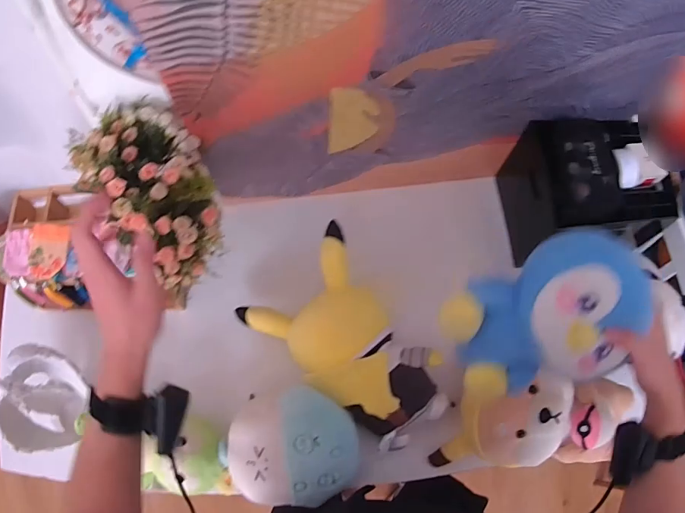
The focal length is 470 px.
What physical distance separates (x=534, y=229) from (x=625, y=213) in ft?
0.603

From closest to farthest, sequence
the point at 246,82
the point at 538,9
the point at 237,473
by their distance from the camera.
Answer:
the point at 538,9, the point at 246,82, the point at 237,473

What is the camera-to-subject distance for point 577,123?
29.29 inches

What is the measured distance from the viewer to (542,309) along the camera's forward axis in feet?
1.346

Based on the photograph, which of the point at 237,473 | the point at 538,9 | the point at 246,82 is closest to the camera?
the point at 538,9

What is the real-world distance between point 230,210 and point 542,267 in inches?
21.93

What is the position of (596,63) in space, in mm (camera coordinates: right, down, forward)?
(380, -279, 578)

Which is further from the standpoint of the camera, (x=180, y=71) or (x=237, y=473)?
(x=237, y=473)

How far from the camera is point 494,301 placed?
0.446 meters

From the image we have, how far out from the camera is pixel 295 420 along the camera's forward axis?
2.186 ft

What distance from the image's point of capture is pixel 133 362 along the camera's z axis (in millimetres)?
389

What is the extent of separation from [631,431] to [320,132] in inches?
22.93

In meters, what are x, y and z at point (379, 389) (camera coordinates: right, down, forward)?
(0.055, 0.203, 0.691)

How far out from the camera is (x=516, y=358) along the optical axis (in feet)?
1.514

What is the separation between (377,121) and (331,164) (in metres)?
0.151

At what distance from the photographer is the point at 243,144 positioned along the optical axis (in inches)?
27.34

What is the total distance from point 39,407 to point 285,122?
2.120 feet

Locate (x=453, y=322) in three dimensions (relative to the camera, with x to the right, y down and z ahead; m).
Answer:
(0.112, 0.068, 0.464)

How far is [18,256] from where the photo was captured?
662 millimetres

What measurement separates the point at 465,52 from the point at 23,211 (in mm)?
806

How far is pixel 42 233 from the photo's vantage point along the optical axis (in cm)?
67.5

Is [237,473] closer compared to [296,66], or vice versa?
[296,66]
